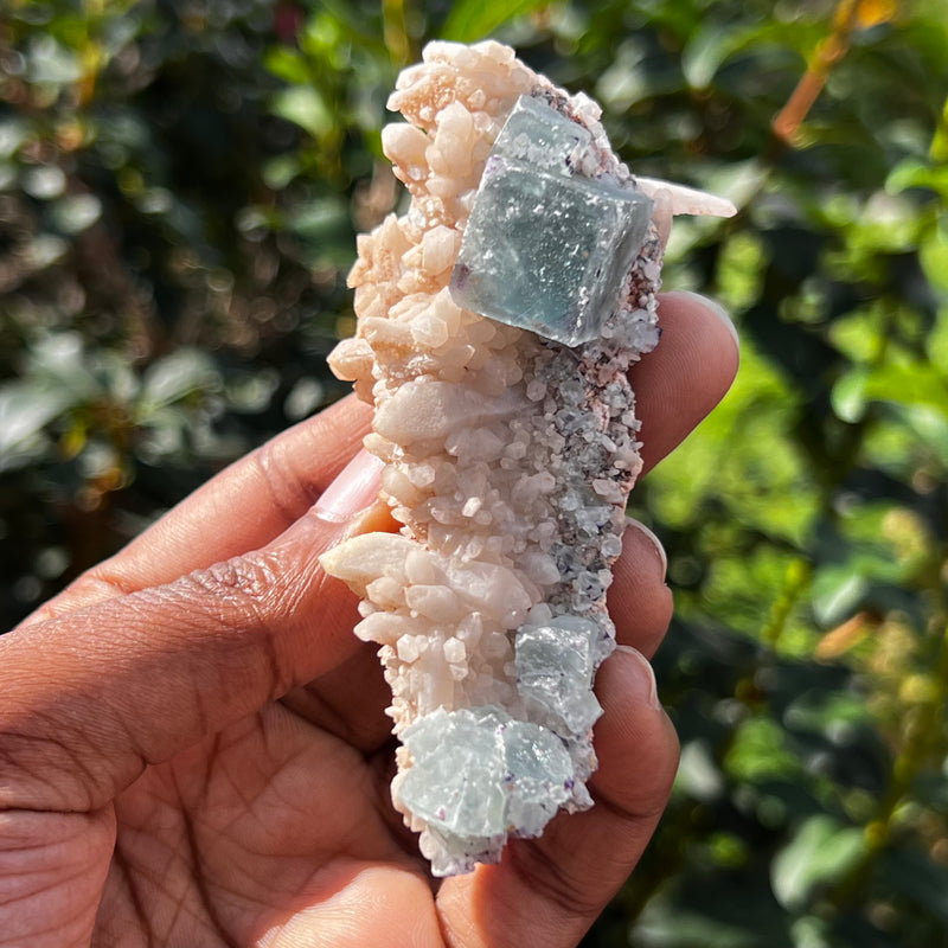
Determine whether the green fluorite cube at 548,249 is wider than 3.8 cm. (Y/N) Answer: N
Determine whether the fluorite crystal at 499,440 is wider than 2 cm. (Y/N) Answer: Y
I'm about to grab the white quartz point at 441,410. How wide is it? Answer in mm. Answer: roughly 7 mm
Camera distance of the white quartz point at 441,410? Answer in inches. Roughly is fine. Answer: roughly 7 in
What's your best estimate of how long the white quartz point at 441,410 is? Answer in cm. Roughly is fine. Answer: roughly 2 cm
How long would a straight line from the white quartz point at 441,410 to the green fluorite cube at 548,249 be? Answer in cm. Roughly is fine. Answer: roughly 2 cm
